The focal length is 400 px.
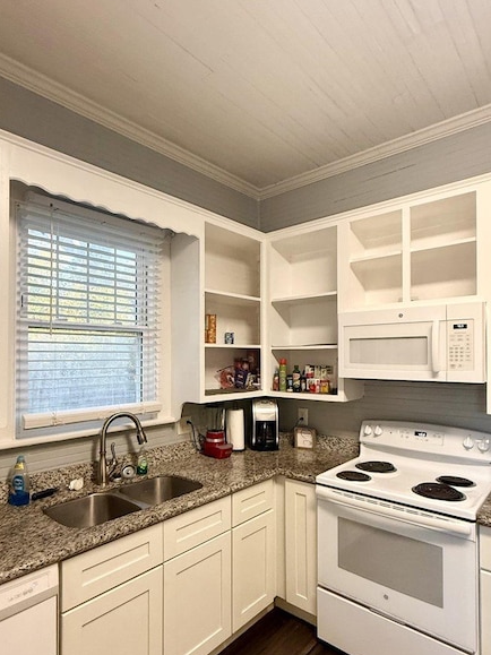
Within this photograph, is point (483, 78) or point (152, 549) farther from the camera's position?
point (483, 78)

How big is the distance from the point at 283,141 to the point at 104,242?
1288 millimetres

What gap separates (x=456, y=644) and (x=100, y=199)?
2555 mm

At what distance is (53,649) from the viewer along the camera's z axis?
1.22m

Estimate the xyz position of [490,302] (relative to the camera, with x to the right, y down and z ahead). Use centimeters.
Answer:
(118, -11, 200)

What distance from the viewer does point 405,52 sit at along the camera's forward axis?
191cm

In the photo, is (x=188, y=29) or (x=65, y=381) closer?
(x=188, y=29)

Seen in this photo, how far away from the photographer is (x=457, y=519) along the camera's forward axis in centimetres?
166

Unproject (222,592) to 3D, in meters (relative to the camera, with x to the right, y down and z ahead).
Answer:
(-0.12, 1.33, 1.89)

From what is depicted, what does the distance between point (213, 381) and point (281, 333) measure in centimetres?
62

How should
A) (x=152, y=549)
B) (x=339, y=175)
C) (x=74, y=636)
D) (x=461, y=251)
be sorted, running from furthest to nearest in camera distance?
(x=339, y=175), (x=461, y=251), (x=152, y=549), (x=74, y=636)

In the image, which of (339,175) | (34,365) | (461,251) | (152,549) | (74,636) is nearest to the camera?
(74,636)

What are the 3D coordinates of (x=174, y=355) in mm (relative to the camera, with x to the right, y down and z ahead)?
(-459, 192, 2529)

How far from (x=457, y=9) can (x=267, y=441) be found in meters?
2.35

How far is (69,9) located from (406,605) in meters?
2.88

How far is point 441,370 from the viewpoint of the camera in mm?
2048

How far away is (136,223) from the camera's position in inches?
95.5

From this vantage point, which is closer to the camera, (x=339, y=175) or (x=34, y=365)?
(x=34, y=365)

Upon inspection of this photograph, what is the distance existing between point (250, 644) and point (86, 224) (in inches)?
95.9

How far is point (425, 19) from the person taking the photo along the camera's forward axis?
1.74 m

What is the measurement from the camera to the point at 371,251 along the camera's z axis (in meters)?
2.67

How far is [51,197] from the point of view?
6.60ft

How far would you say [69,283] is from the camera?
2.09 metres
